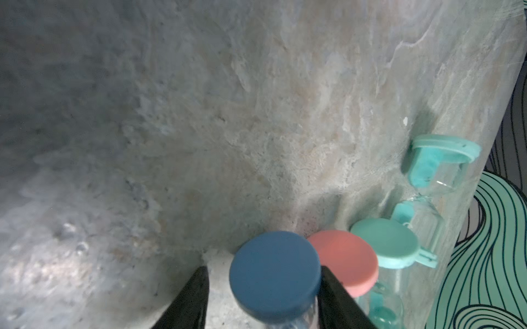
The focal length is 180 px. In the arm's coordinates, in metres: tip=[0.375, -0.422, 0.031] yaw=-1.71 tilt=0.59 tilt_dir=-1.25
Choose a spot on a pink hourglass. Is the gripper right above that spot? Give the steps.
Pink hourglass: pixel (346, 257)
Going straight down, the gripper lands at: (260, 272)
Error right in the image ≈ 0.053 m
Error up in the image ≈ -0.005 m, after correcting for the viewing angle (in raw pixels, the point is above the landing spot)
Image right, in the arm's axes = (cos(yaw), sin(yaw)) = (cos(-1.71), sin(-1.71)) = (-0.139, -0.990)
Image up, in the arm's axes = (-sin(yaw), cos(yaw)) = (0.990, -0.139)
Move = error right × image right + error up × image up = 0.053 × (-0.139, -0.990) + (-0.005) × (0.990, -0.139) = (-0.012, -0.052) m
Goal = tip + move = (0.375, -0.422) + (-0.012, -0.052) = (0.363, -0.474) m
Distance to move = √((-0.012)² + (-0.052)²) = 0.053 m
Lined up (within 0.02 m)? 0.053 ≥ 0.02, so no
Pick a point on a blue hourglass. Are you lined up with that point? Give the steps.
Blue hourglass: pixel (275, 273)
Going straight down, the gripper lands at: (260, 272)
Error right in the image ≈ 0.000 m
Error up in the image ≈ 0.010 m
Image right, in the arm's axes = (cos(yaw), sin(yaw)) = (cos(-1.71), sin(-1.71)) = (-0.139, -0.990)
Image up, in the arm's axes = (-sin(yaw), cos(yaw)) = (0.990, -0.139)
Move = error right × image right + error up × image up = 0.000 × (-0.139, -0.990) + 0.010 × (0.990, -0.139) = (0.010, -0.001) m
Goal = tip + move = (0.375, -0.422) + (0.010, -0.001) = (0.385, -0.423) m
Distance to move = √(0.010² + (-0.001)²) = 0.010 m
Lined up (within 0.02 m)? 0.010 < 0.02, so yes
